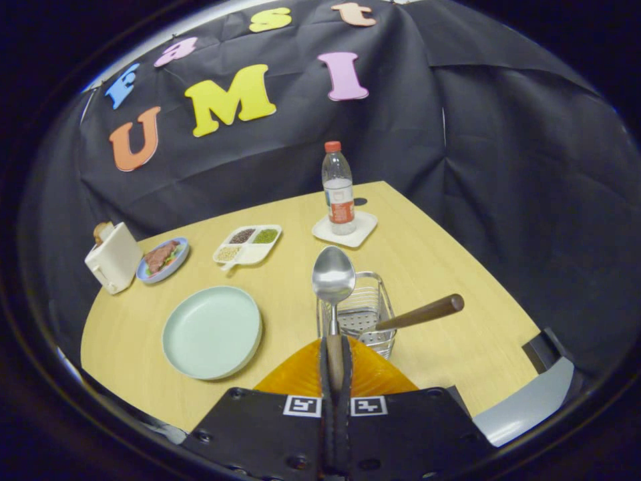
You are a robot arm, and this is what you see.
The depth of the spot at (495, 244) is 676 mm.
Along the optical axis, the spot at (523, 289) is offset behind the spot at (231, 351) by 297 mm.
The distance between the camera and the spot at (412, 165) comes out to 837 mm.
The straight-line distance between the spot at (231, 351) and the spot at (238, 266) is 239 mm.
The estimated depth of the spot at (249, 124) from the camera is 700 mm.
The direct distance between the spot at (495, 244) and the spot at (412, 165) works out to 541 mm.
